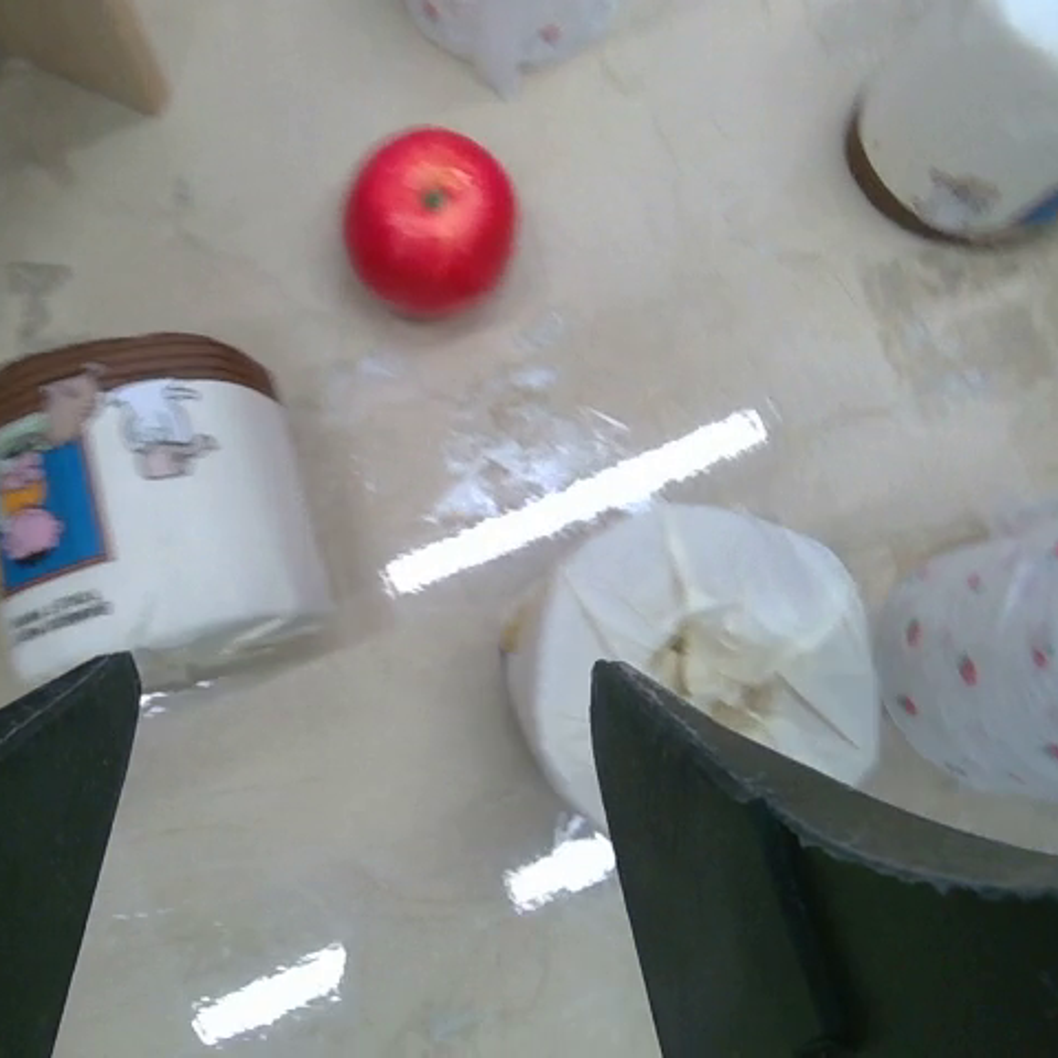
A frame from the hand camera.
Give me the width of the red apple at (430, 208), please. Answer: 7.2 centimeters
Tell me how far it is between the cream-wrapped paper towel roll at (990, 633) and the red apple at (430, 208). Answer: 25.9 centimeters
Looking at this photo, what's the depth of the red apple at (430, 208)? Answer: 34.0 centimeters
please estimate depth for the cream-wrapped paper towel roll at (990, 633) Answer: 29.9 centimeters
